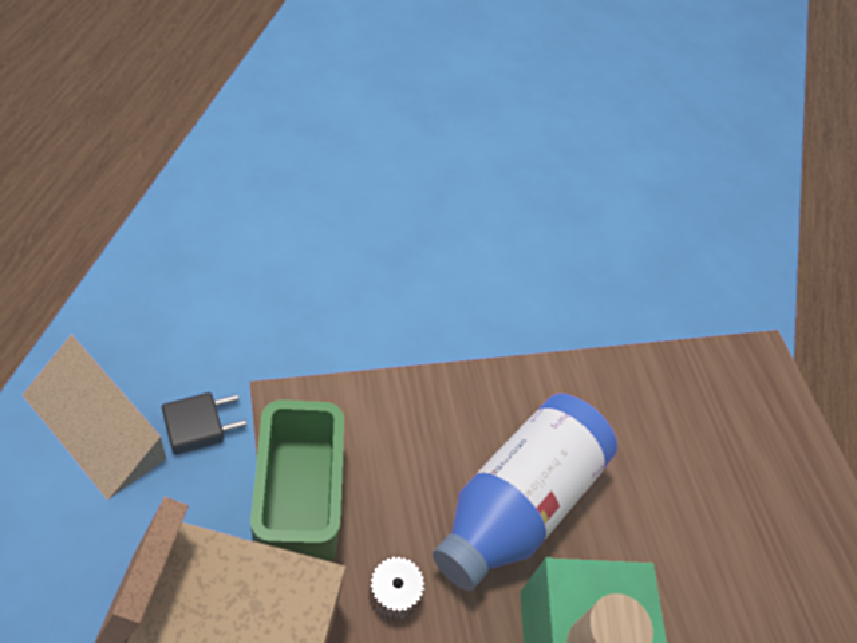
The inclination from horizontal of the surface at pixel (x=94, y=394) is 37 deg.
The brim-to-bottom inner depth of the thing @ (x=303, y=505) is 39 millimeters.
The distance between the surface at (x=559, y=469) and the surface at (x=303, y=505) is 153 millimeters.
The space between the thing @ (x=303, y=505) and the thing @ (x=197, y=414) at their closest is 15 millimeters.
